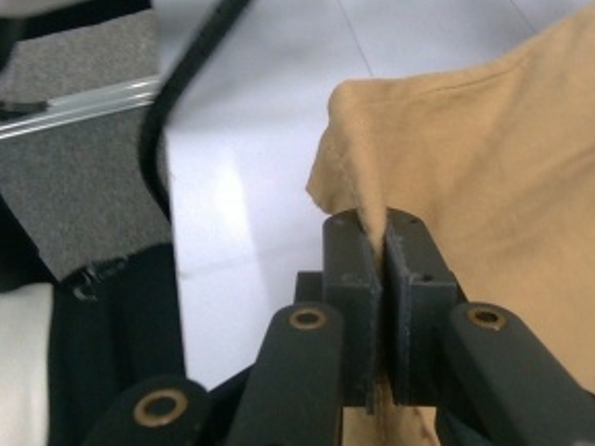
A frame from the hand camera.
Report the depth value at the spot at pixel column 391, row 300.
=> around 3.3 inches
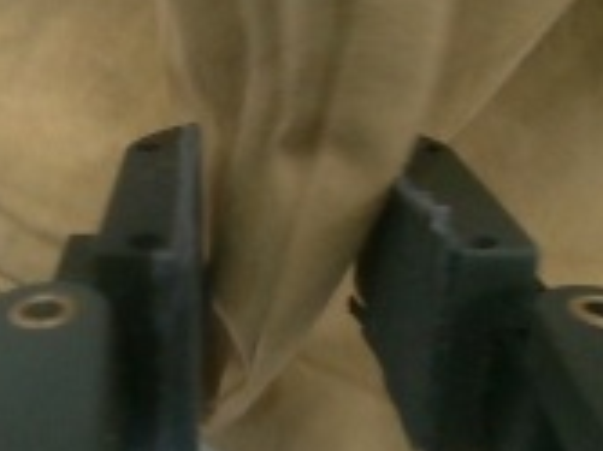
Report the depth value at the spot at pixel column 287, row 23.
=> around 3.5 inches
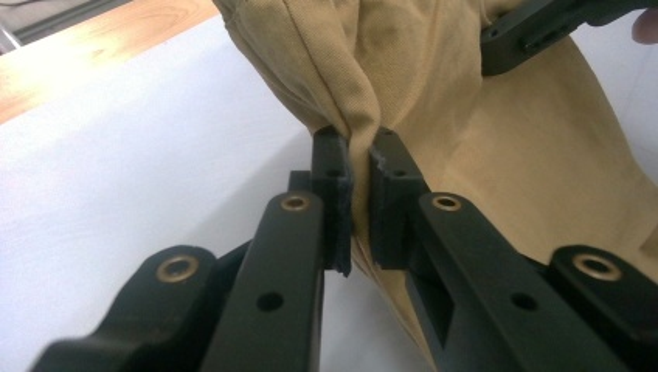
Report the depth value at the spot at pixel column 318, row 39.
=> around 3.5 inches
